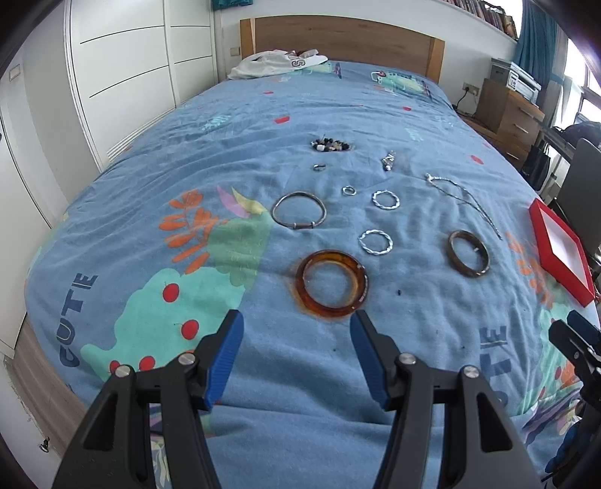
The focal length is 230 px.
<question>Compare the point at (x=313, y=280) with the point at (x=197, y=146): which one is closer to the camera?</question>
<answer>the point at (x=313, y=280)</answer>
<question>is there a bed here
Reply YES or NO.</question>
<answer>YES</answer>
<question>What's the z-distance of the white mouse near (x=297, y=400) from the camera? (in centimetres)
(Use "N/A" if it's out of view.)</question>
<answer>N/A</answer>
